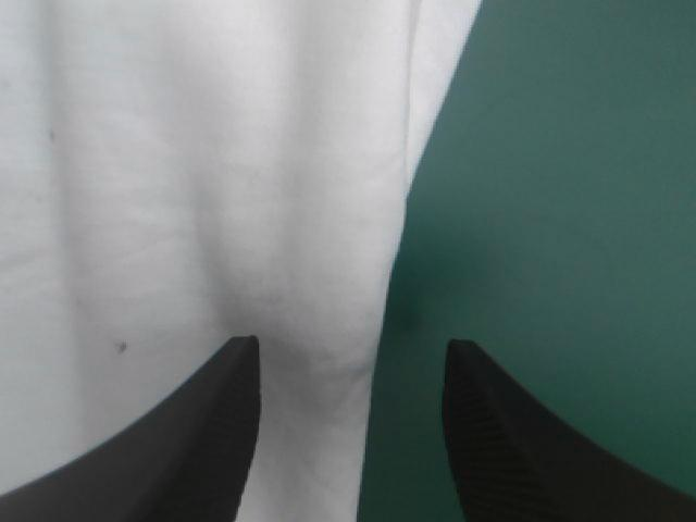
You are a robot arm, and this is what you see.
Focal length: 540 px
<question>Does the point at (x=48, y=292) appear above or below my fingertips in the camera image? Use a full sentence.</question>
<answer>The point at (x=48, y=292) appears above the fingertips in the camera image.</answer>
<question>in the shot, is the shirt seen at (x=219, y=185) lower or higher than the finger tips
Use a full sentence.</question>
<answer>In the shot, the shirt seen at (x=219, y=185) appears higher than the finger tips.</answer>
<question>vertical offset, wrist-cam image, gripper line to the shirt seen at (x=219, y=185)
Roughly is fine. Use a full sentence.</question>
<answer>For the arm to point straight at the shirt seen at (x=219, y=185), its up/down shift in the gripper's own frame is 0.04 m up.</answer>
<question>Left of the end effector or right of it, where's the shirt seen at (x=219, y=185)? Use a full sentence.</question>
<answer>The lateral correction needed for the shirt seen at (x=219, y=185) is to the left.</answer>
